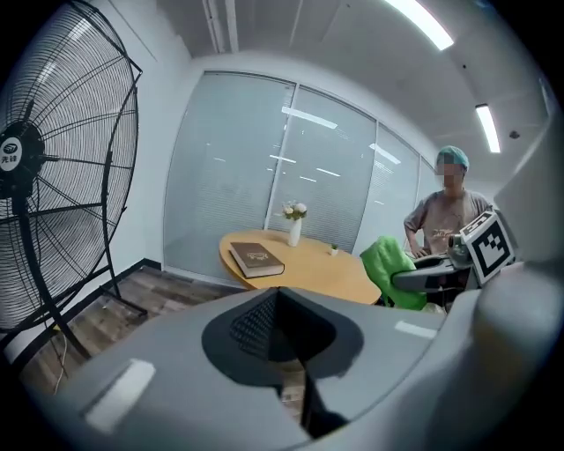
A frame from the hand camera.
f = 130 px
Point (242,291) sits 128.5 cm from the camera.
Between point (181,144) and point (232,245), the greater distance from the camera belongs to point (181,144).
In camera coordinates, point (236,107) has a depth of 102.4 cm.
The estimated depth of point (313,225) from the camera is 133.1 cm.
Looking through the camera, point (166,182) is about 103.0 cm away.
